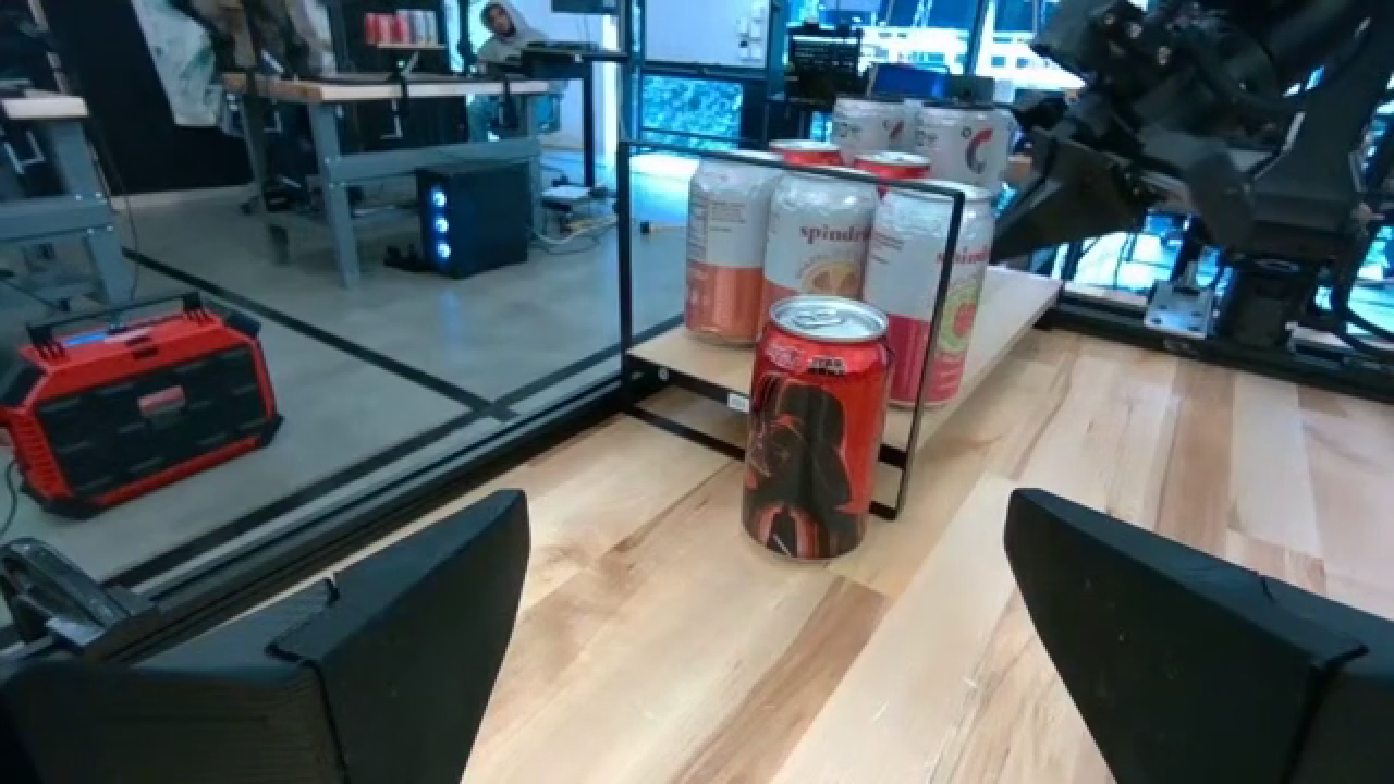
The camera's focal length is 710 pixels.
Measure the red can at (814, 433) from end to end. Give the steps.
Actual size ≈ 12.7 cm
Edges: (801, 559), (830, 297)
Size in pixels = √((830 − 801)² + (559 − 297)²) = 264 px
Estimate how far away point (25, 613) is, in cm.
27.2
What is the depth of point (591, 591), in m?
0.32
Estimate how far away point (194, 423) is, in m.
1.70
